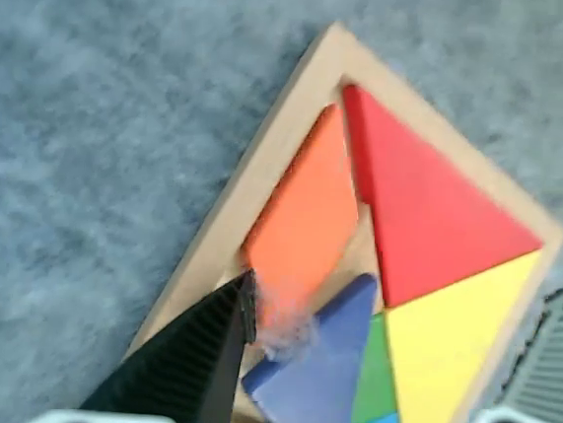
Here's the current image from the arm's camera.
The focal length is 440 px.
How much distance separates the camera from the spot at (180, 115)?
0.119 m
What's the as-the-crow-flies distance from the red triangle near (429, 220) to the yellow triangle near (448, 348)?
0.046 m
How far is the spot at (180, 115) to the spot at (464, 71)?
0.097 m
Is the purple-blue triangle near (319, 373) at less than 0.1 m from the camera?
no
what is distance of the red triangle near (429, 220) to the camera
0.141 m
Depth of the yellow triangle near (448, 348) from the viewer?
0.151 m
